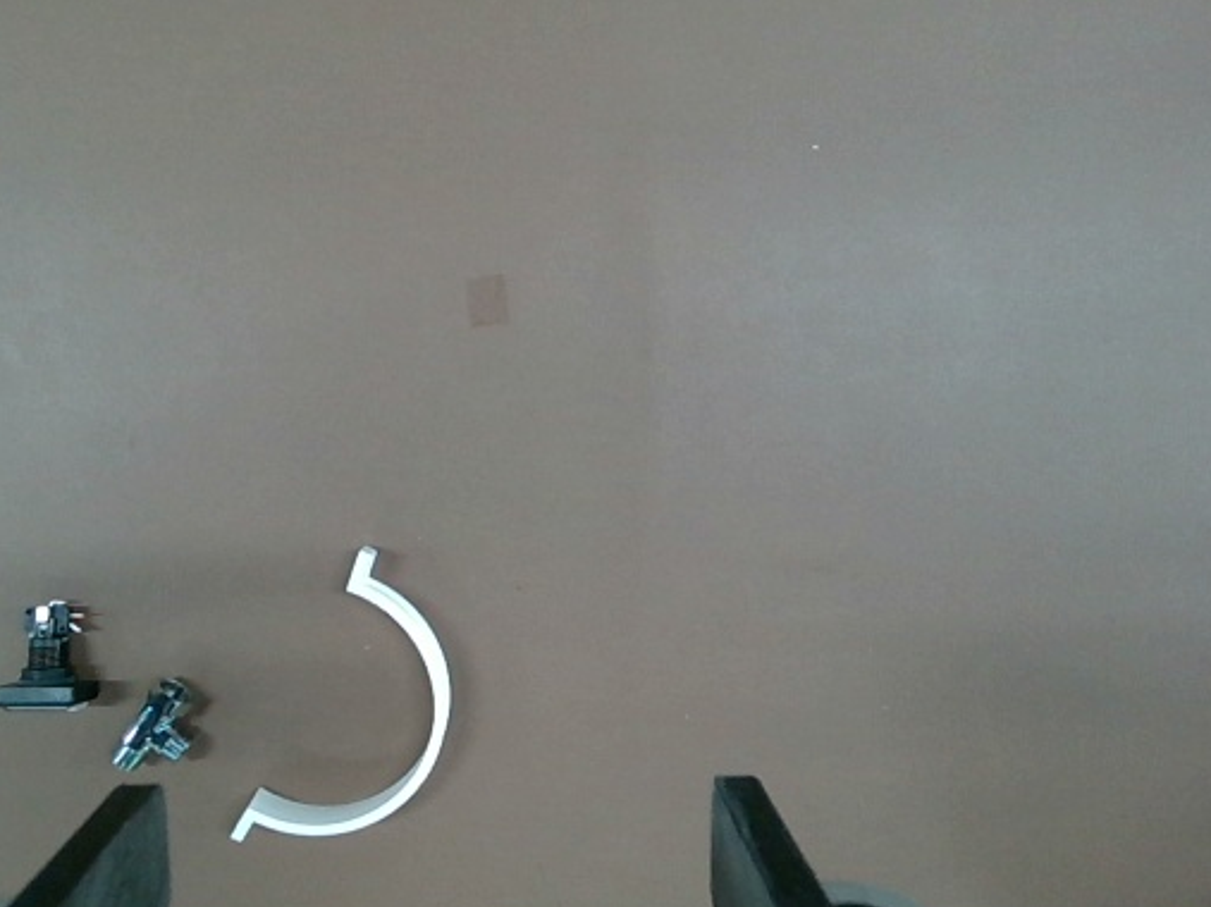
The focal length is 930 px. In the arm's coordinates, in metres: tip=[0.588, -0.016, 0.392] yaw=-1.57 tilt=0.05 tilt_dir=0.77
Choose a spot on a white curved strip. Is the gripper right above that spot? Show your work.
White curved strip: pixel (280, 812)
Spot straight below the gripper: (510, 521)
Offset right in the image: about -0.144 m
Offset up in the image: about -0.176 m
Image right, in the arm's axes = (cos(yaw), sin(yaw)) = (cos(-1.57), sin(-1.57)) = (0.001, -1.000)
Image up, in the arm's axes = (-sin(yaw), cos(yaw)) = (1.000, 0.001)
Move = offset right * image right + offset up * image up = -0.144 * (0.001, -1.000) + (-0.176) * (1.000, 0.001) = (-0.176, 0.144) m
Goal = tip + move = (0.588, -0.016) + (-0.176, 0.144) = (0.412, 0.128) m
Distance to move = sqrt((-0.176)^2 + 0.144^2) = 0.227 m
Lined up (within 0.02 m)? 0.227 >= 0.02, so no
